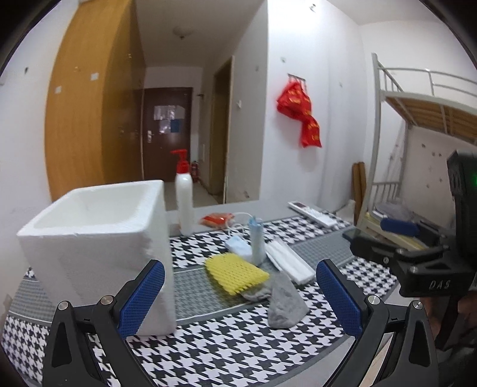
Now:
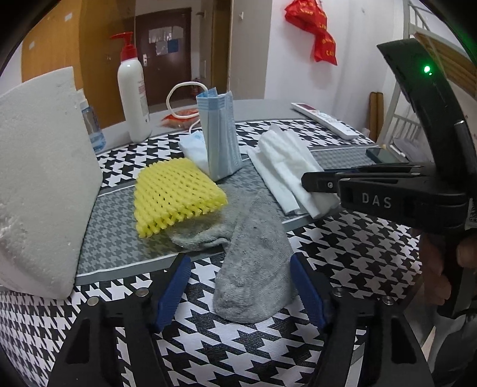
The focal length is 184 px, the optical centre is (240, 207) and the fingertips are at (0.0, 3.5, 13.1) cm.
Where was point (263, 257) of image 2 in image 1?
[288, 300]
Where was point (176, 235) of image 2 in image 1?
[245, 294]
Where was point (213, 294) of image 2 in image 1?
[267, 318]
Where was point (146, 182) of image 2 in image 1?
[218, 268]
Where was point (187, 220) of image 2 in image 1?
[249, 286]
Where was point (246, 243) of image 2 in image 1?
[279, 295]
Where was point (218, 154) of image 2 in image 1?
[257, 254]
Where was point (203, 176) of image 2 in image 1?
[251, 265]
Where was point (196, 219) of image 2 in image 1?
[253, 286]
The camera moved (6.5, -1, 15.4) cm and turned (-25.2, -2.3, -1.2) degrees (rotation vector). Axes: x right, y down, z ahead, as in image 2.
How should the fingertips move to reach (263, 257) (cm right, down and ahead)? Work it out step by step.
Match in image 1: (288, 300)
Lens distortion: too large to triangulate
Depth by eye: about 12.5 cm
Right of the camera: about 1.7 cm
Down from the camera: about 3.5 cm
From the fingertips = (right, down, depth) - fingertips = (1.7, 3.5, 12.5) - (0.0, 3.5, 13.1) = (1.7, 0.0, -0.6) cm
Between the fingers? yes
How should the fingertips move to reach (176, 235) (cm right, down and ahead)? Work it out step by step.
Match in image 1: (245, 294)
Lens distortion: small
With the camera's turn undone = (245, 294) rotated by (25.2, 2.3, 1.2) degrees = (251, 208)
Disparity in x = 251 - 176 = 75 px
Pixels from centre = 251 - 240 = 11 px
Depth = (focal length * move right - pixels from centre * move ahead) / disparity = (184 * 6.5 - 11 * 15.4) / 75 = (1196 - 169.4) / 75 = 1026.6 / 75 = 13.7 cm
Right of the camera: about -5.0 cm
Down from the camera: about 2.2 cm
From the fingertips = (right, down, depth) - fingertips = (-5.0, 2.2, 13.7) - (0.0, 3.5, 13.1) = (-5.0, -1.3, 0.6) cm
Between the fingers? maybe
